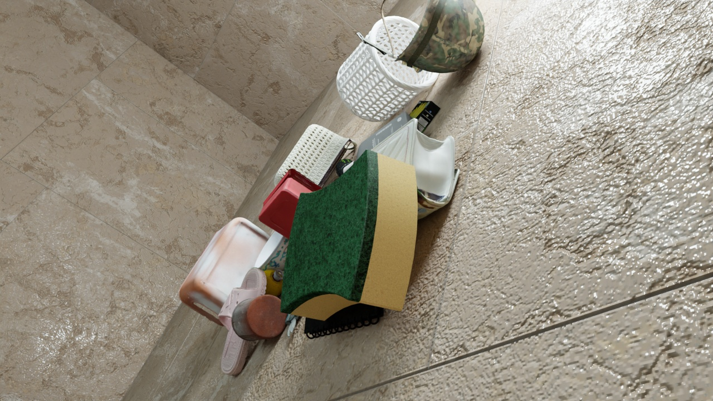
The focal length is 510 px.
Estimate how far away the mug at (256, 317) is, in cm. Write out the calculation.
Opposite edges: (231, 317), (286, 317)
True size parallel to the image plane ~ 11.4 cm
Size in pixels = 286 - 231 = 55 px
Distance = focal length * true size / size in pixels = 510 * 11.4 / 55 = 105.7 cm
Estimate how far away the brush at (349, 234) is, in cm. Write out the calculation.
Opposite edges: (371, 150), (371, 306)
True size parallel to the image plane ~ 22.1 cm
Size in pixels = 306 - 150 = 156 px
Distance = focal length * true size / size in pixels = 510 * 22.1 / 156 = 72.2 cm
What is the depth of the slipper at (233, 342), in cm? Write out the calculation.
Opposite edges: (252, 268), (229, 375)
True size parallel to the image plane ~ 24.3 cm
Size in pixels = sqrt((252 - 229)**2 + (375 - 268)**2) = 109 px
Distance = focal length * true size / size in pixels = 510 * 24.3 / 109 = 113.7 cm
